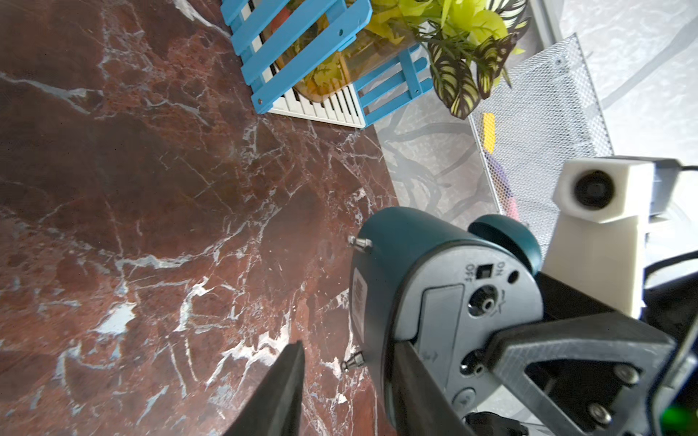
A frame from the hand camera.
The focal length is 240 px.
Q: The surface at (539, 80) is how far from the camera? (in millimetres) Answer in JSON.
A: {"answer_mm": 493}
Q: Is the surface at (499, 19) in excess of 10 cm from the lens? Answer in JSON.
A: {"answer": true}
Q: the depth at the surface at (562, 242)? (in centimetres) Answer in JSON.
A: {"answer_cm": 16.2}
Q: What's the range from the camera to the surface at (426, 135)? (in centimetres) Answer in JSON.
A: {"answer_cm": 64.2}
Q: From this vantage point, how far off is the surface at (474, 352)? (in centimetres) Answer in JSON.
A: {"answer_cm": 10.4}
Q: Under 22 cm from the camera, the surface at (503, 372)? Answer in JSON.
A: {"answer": true}
